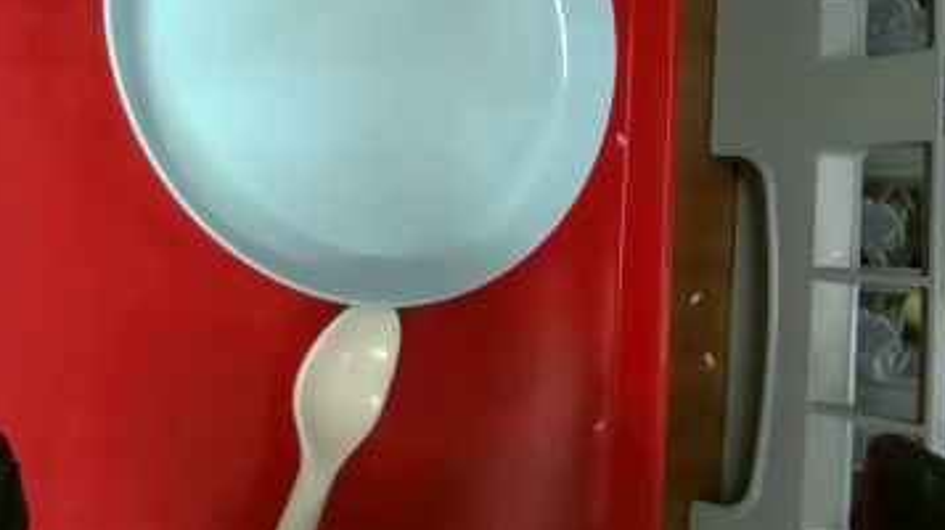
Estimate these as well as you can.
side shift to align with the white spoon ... left by 0.031 m
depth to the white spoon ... 0.279 m
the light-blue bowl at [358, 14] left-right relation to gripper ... left
